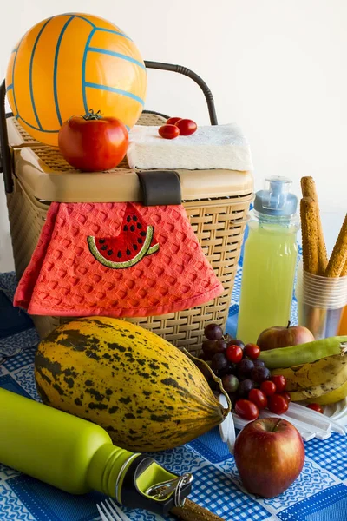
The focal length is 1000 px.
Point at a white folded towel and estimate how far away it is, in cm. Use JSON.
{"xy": [190, 149], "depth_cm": 122.8}
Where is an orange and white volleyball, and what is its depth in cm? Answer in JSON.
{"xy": [74, 74], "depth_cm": 119.3}
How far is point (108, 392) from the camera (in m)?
1.059
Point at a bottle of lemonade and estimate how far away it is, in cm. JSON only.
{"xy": [268, 260], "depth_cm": 129.8}
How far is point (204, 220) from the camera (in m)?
1.221
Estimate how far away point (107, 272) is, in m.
1.168
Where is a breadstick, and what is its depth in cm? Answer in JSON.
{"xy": [321, 241], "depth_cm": 128.6}
